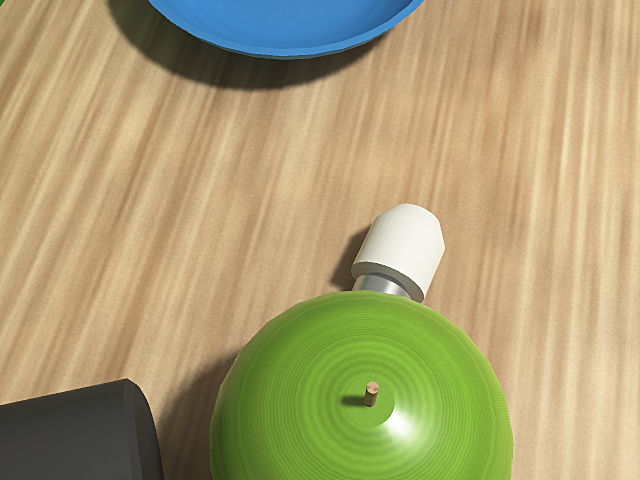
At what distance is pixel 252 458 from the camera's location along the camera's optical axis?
178mm

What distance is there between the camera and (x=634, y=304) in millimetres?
260

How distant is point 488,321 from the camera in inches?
10.11

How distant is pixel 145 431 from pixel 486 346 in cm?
10.6

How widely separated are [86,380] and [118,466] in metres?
0.06

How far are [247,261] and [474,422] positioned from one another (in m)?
0.11

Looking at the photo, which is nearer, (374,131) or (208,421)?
(208,421)

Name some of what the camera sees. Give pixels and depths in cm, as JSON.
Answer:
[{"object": "plug", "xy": [400, 253], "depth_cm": 24.0}]

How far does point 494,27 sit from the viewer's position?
31.1 centimetres

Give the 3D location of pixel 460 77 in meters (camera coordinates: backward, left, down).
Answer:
(-0.300, -0.052, -0.060)

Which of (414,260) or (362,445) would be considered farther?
(414,260)

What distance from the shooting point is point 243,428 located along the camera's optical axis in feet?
0.59

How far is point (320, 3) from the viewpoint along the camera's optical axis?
12.21 inches

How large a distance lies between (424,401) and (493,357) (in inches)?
3.22

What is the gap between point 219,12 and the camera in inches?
12.07

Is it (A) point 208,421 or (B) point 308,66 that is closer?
(A) point 208,421

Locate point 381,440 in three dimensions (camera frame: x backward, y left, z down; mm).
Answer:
(-171, -13, 42)

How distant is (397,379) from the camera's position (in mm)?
177
